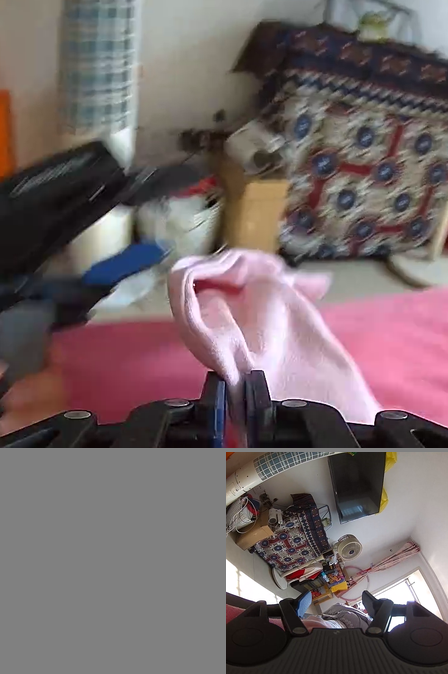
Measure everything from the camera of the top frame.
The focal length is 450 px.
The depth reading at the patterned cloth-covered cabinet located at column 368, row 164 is 1.246 metres.
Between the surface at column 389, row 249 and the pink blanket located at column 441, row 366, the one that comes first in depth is the pink blanket located at column 441, row 366.
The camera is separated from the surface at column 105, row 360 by 0.236 metres.
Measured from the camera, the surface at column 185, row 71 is 1.227 metres away.
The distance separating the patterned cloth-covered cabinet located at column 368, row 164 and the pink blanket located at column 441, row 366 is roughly 1.043 metres.
